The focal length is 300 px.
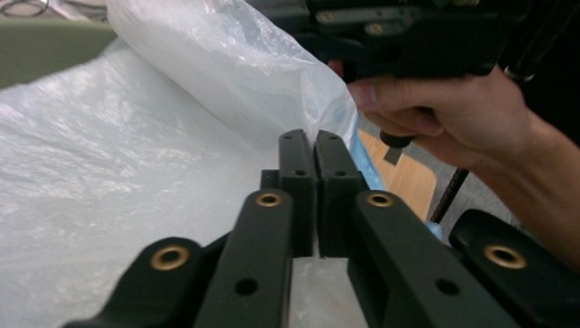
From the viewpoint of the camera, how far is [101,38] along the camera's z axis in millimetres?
180

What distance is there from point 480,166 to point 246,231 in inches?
7.62

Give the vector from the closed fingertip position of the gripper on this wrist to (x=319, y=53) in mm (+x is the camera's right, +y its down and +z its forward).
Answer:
(9, -45, 26)

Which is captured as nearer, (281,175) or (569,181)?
(281,175)

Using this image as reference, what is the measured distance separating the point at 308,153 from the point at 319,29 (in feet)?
0.205

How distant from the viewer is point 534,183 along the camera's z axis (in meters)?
0.194

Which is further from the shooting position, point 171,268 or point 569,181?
point 569,181

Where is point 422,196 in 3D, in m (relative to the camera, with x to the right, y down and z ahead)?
(0.190, 0.046, 0.425)

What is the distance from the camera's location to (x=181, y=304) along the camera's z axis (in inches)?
1.97

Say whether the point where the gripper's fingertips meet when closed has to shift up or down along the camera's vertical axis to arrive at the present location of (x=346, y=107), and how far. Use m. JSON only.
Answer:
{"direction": "up", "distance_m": 0.021}

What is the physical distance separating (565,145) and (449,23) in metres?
0.123

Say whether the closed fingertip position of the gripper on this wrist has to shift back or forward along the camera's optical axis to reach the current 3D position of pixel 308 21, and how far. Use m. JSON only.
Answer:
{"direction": "forward", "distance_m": 0.025}

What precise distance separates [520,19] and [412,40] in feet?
0.147

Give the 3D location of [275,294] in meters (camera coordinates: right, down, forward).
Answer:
(-0.002, 0.022, 0.050)

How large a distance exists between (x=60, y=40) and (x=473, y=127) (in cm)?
24.0

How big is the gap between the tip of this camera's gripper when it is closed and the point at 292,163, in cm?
1.6

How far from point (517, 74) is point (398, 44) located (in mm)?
96

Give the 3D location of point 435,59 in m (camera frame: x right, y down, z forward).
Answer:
(0.066, -0.047, 0.133)

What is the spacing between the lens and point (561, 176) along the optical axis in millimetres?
183

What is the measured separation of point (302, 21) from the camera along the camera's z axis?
13.3 centimetres

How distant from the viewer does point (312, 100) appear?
0.134 metres

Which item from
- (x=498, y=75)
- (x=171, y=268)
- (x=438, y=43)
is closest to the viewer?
(x=171, y=268)

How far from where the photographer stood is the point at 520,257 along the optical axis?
0.058m

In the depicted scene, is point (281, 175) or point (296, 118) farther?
point (296, 118)

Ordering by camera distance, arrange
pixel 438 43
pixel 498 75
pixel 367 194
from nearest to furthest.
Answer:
pixel 367 194, pixel 438 43, pixel 498 75

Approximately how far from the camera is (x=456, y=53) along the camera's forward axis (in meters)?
0.132

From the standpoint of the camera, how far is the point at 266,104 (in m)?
0.148
